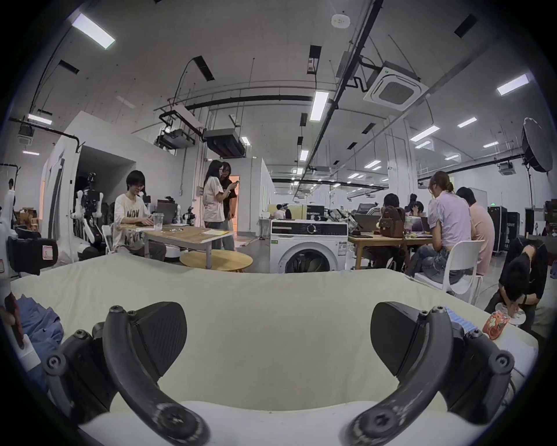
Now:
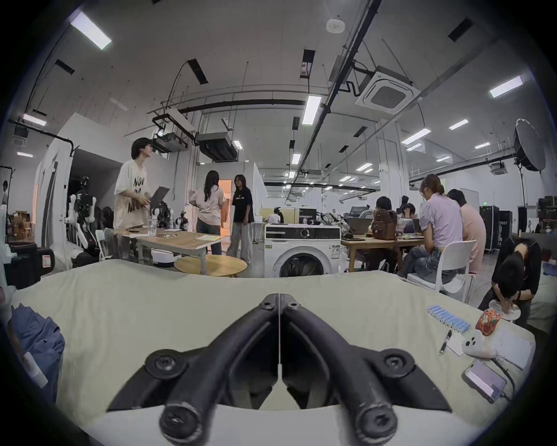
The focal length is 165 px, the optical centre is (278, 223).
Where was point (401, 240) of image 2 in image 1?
[408, 238]
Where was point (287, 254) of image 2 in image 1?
[292, 249]
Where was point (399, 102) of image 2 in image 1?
[408, 98]
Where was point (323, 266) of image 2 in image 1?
[329, 263]
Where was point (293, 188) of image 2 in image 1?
[301, 185]
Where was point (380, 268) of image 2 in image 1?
[387, 267]
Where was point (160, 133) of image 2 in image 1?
[167, 130]
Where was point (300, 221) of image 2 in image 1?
[308, 218]
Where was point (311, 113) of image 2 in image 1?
[319, 109]
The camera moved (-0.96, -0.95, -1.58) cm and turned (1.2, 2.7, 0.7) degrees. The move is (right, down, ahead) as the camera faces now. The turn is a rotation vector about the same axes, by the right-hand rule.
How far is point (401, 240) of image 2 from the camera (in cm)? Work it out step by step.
Same point in image 1: (408, 238)
Lens distortion: too large to triangulate
Depth by eye ≈ 114.8 cm
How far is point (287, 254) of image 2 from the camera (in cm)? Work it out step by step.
Same point in image 1: (292, 249)
Lens distortion: small
Corrected for the turn = (292, 249) rotated by (-1.2, -2.7, -0.7) degrees = (285, 252)
Disparity in x = 285 - 287 = -2 px, too small to triangulate
Depth by eye ≈ 119.8 cm
